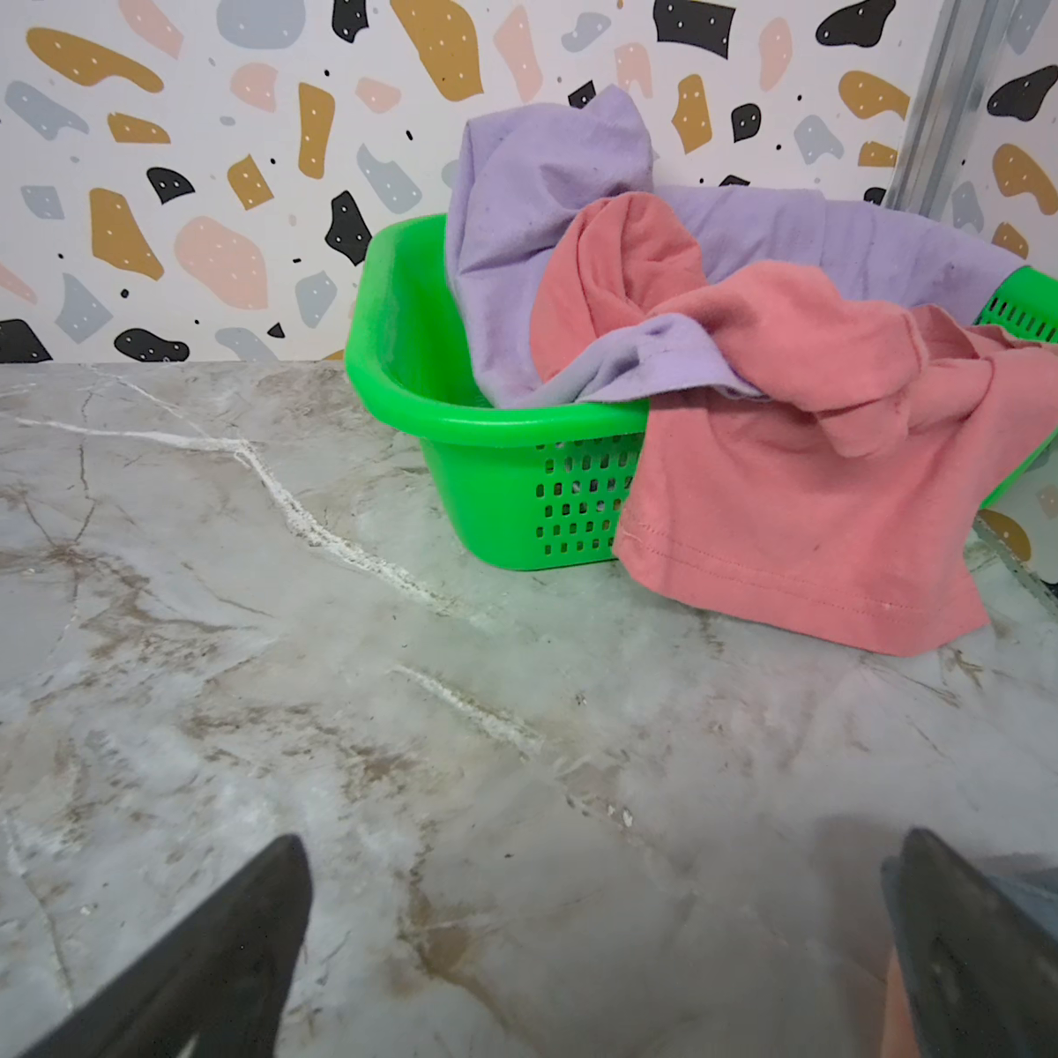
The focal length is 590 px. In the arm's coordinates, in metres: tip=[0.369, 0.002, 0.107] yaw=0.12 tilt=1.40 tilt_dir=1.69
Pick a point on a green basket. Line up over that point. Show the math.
Green basket: at (532, 472)
Going straight down, the gripper lands at: (582, 1055)
Offset right in the image ≈ -0.025 m
Offset up in the image ≈ 0.145 m
Image right, in the arm's axes = (cos(yaw), sin(yaw)) = (cos(0.12), sin(0.12)) = (0.993, 0.120)
Image up, in the arm's axes = (-sin(yaw), cos(yaw)) = (-0.120, 0.993)
Move = offset right * image right + offset up * image up = -0.025 * (0.993, 0.120) + 0.145 * (-0.120, 0.993) = (-0.042, 0.141) m
Goal = tip + move = (0.369, 0.002) + (-0.042, 0.141) = (0.327, 0.143) m
Length of the move = sqrt((-0.042)^2 + 0.141^2) = 0.147 m
Lined up to begin with (within 0.02 m)? 0.147 >= 0.02, so no
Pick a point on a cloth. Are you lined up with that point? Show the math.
Cloth: at (802, 504)
Going straight down, the gripper lands at: (582, 1055)
Offset right in the image ≈ 0.081 m
Offset up in the image ≈ 0.145 m
Image right, in the arm's axes = (cos(yaw), sin(yaw)) = (cos(0.12), sin(0.12)) = (0.993, 0.120)
Image up, in the arm's axes = (-sin(yaw), cos(yaw)) = (-0.120, 0.993)
Move = offset right * image right + offset up * image up = 0.081 * (0.993, 0.120) + 0.145 * (-0.120, 0.993) = (0.063, 0.154) m
Goal = tip + move = (0.369, 0.002) + (0.063, 0.154) = (0.432, 0.156) m
Length of the move = sqrt(0.063^2 + 0.154^2) = 0.166 m
Lined up (within 0.02 m)? 0.166 >= 0.02, so no
